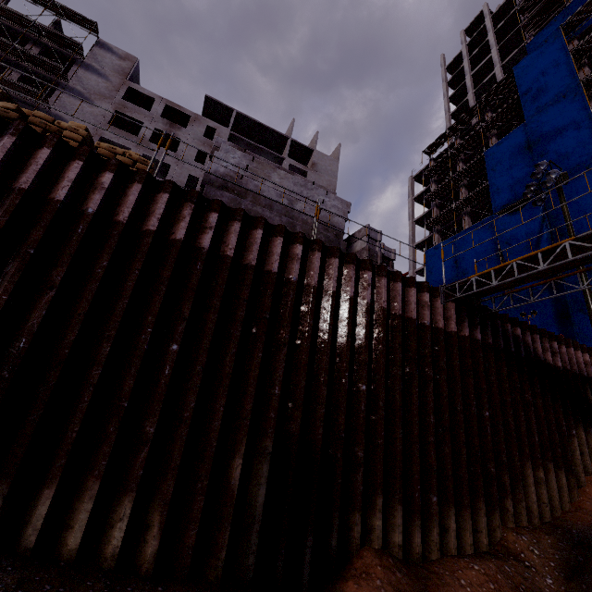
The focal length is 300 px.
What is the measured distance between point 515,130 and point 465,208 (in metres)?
7.89

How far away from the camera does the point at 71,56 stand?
97.1 feet

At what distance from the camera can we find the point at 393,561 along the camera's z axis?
17.3 ft

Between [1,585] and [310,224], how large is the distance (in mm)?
7922

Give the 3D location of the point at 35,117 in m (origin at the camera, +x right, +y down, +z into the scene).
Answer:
(-5.46, -3.73, 6.20)

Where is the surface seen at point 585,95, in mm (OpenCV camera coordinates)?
(22686, -15667, 23156)

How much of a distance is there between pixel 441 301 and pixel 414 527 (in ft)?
17.7

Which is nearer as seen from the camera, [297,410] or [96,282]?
[96,282]

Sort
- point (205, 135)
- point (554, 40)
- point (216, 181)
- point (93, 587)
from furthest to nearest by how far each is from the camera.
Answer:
1. point (205, 135)
2. point (554, 40)
3. point (216, 181)
4. point (93, 587)

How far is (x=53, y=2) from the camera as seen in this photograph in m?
31.0

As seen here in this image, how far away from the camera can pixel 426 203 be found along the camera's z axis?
43156mm

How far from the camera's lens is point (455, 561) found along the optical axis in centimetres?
586

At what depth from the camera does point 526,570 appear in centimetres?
601

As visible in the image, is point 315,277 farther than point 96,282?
Yes

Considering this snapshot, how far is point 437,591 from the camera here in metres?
5.17

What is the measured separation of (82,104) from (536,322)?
45974 millimetres

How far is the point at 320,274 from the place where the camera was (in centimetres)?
703

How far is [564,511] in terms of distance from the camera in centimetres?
802

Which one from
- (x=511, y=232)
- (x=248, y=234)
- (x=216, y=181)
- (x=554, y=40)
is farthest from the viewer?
(x=554, y=40)

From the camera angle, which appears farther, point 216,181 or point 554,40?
point 554,40

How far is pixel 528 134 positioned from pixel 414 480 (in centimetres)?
3304

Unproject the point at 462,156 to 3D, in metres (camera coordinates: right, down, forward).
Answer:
(20.46, -17.06, 36.28)

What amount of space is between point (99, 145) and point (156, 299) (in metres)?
4.35
